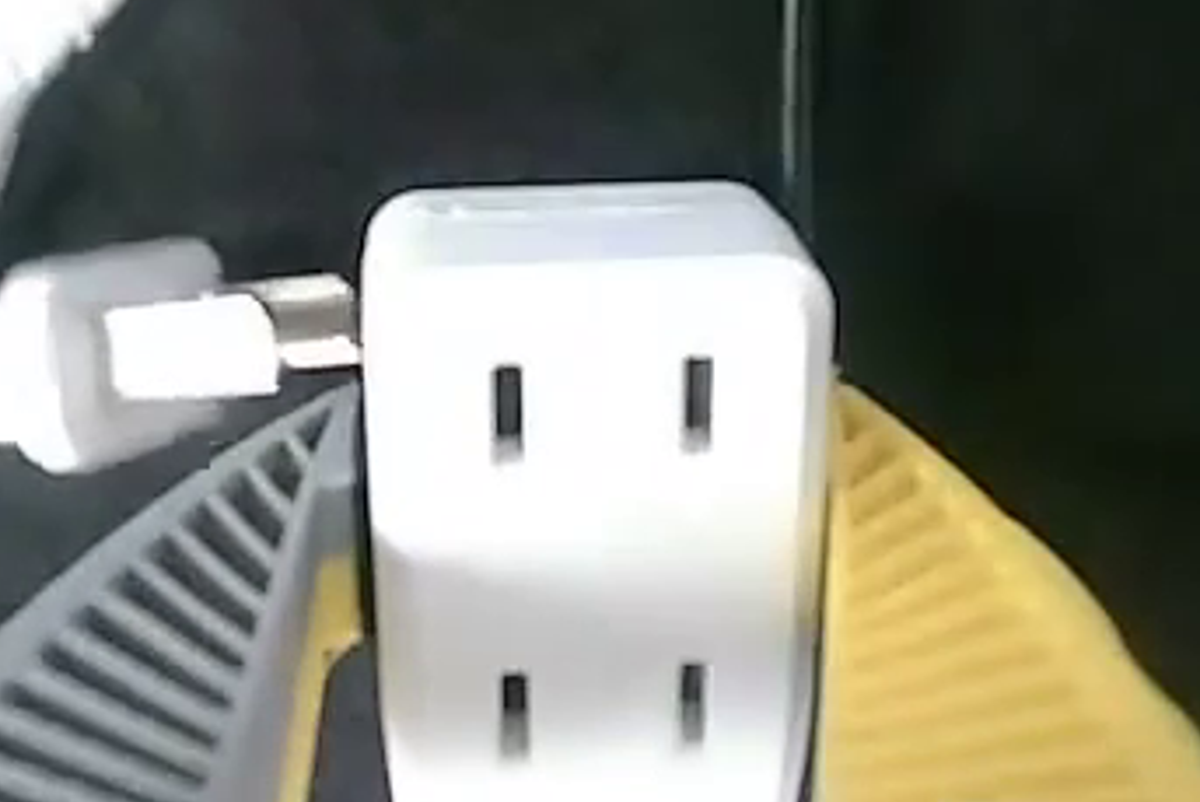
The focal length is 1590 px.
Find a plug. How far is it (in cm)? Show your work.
Pixel: (596, 365)
Opposite edges: (377, 571), (818, 557)
Size in the image = √((818 - 377)² + (571 - 557)²) = 441 px
Actual size ≈ 3.0 cm
Distance = focal length · actual size / size in the image = 1590 · 3.0 / 441 = 10.8 cm
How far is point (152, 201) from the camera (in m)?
0.135
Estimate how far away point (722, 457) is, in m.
0.104
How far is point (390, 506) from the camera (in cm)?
10.6
